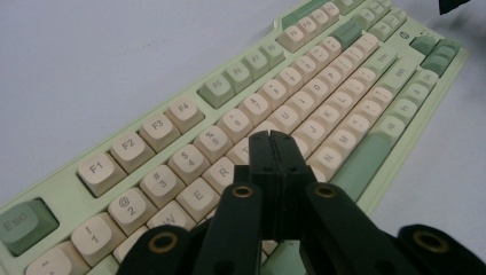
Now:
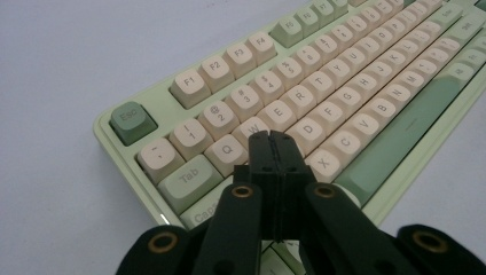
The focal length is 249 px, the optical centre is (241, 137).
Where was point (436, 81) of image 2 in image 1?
[370, 137]
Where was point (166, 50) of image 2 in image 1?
[92, 106]
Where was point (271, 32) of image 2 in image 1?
[199, 90]
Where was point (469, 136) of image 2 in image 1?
[405, 189]
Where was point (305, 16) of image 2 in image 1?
[235, 72]
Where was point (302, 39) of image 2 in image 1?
[232, 97]
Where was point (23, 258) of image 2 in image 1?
out of view
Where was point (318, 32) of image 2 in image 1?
[251, 86]
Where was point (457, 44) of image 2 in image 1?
[391, 93]
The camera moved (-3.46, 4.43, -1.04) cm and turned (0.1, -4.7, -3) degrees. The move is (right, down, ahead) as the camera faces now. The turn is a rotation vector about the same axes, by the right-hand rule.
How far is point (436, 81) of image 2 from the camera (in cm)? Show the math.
Same point in image 1: (370, 137)
Lens distortion: small
With the camera's turn undone = (370, 137) rotated by (-0.1, 4.7, 3) degrees = (397, 145)
Parallax in y = 145 - 81 = 64 px
Pixels from centre = 145 - 137 = 8 px
Depth = (focal length * move down - pixels from centre * move ahead) / parallax = (249 * 4.43 - 8 * (-1.04)) / 64 = (1103.07 - (-8.32)) / 64 = 1111.39 / 64 = 17.4 cm
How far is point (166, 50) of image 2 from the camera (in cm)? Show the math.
Same point in image 1: (92, 106)
Lens distortion: small
With the camera's turn undone = (92, 106) rotated by (-0.1, 4.7, 3) degrees = (120, 101)
Parallax in y = 101 - 50 = 51 px
Pixels from centre = 101 - 137 = -36 px
Depth = (focal length * move down - pixels from centre * move ahead) / parallax = (249 * 4.43 - (-36) * (-1.04)) / 51 = (1103.07 - 37.44) / 51 = 1065.63 / 51 = 20.9 cm
